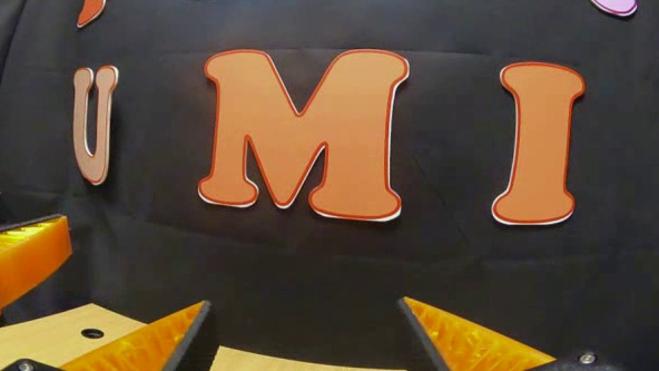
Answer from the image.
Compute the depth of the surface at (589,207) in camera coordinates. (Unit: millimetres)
About 533 mm.
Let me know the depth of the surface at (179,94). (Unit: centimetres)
Its depth is about 63.0 cm.
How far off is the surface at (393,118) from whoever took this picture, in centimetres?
I'd say 56.7 cm.
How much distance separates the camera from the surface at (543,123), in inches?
Maybe 20.8 in.
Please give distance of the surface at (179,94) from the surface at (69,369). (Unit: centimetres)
I get 65.2 cm.
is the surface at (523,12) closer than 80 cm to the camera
Yes.
